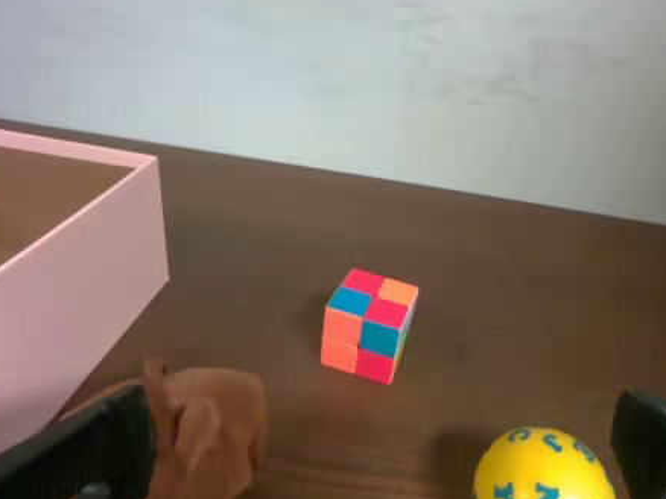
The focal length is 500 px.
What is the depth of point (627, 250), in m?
0.56
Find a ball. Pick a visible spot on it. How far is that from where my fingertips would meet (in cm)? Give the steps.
Where the fingertips would meet: at (388, 412), depth ≈ 9.5 cm
Ball: at (548, 473), depth ≈ 21.3 cm
Ahead = object depth − fingertip depth = 21.3 − 9.5 = 11.8 cm
Right of the fingertips ≈ 6.9 cm
Down from the fingertips ≈ 7.0 cm
Straight-line distance = √(ahead² + right² + down²) = √(11.8² + 6.9² + 7.0²) = 15.4 cm
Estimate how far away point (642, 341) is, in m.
0.41
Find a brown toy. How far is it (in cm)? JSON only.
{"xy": [212, 423], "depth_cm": 21.6}
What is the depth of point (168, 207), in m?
0.48
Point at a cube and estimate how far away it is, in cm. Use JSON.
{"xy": [370, 323], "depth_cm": 30.5}
